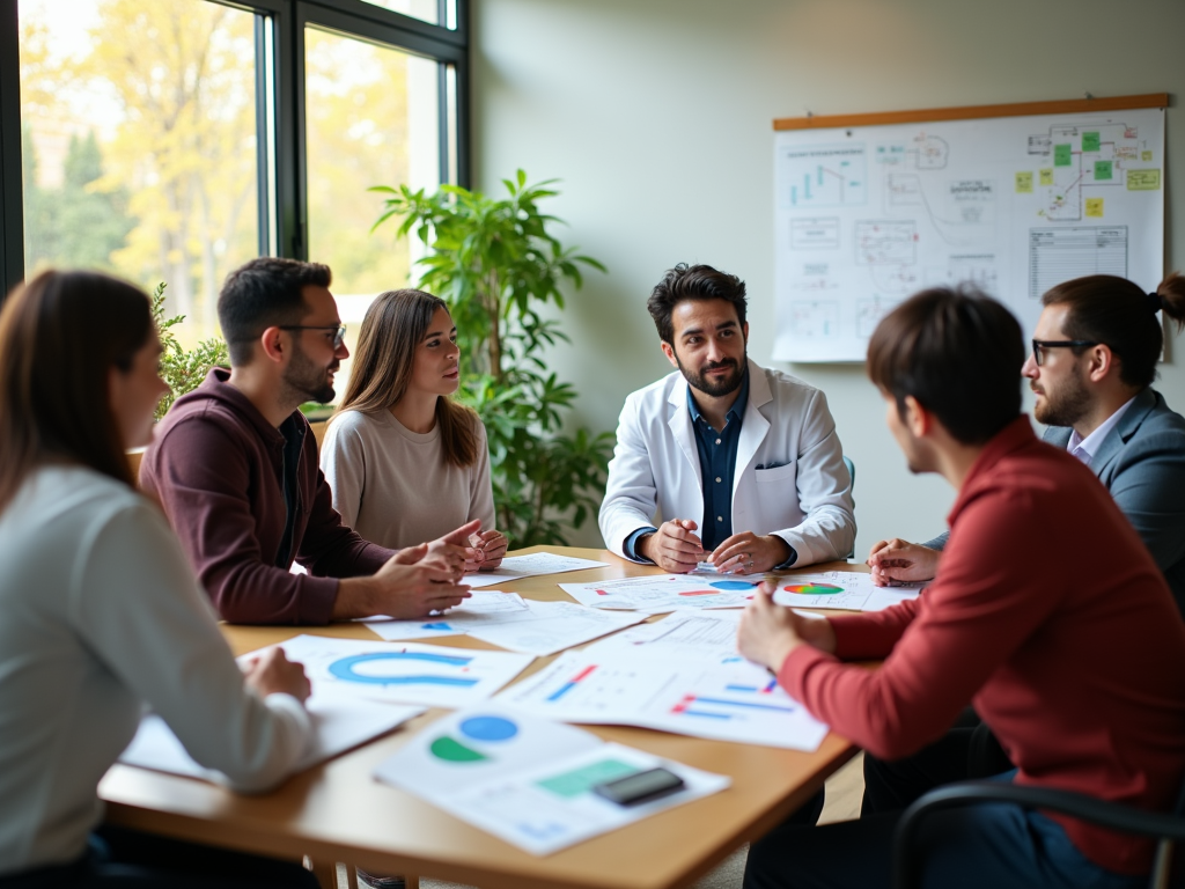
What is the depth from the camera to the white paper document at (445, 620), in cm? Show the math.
Edges: (379, 635), (521, 597)
Physical span parallel to the image plane ≈ 25.7 cm
Apparent span = √((521 − 379)² + (635 − 597)²) = 147 px
Focal length ≈ 1140 px
Distance = focal length × physical span ÷ apparent span = 1140 × 25.7 ÷ 147 = 199.3 cm
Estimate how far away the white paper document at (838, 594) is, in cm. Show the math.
Edges: (775, 586), (919, 594)
Physical span parallel to the image plane ≈ 27.9 cm
Apparent span = √((919 − 775)² + (594 − 586)²) = 144 px
Distance = focal length × physical span ÷ apparent span = 1140 × 27.9 ÷ 144 = 220.9 cm
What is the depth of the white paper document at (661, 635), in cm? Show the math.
Edges: (584, 649), (735, 648)
Physical span parallel to the image plane ≈ 24.8 cm
Apparent span = √((735 − 584)² + (649 − 648)²) = 151 px
Distance = focal length × physical span ÷ apparent span = 1140 × 24.8 ÷ 151 = 187.2 cm
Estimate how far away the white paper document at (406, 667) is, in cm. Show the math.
Edges: (279, 644), (523, 667)
Physical span parallel to the image plane ≈ 36.2 cm
Apparent span = √((523 − 279)² + (667 − 644)²) = 245 px
Distance = focal length × physical span ÷ apparent span = 1140 × 36.2 ÷ 245 = 168.4 cm
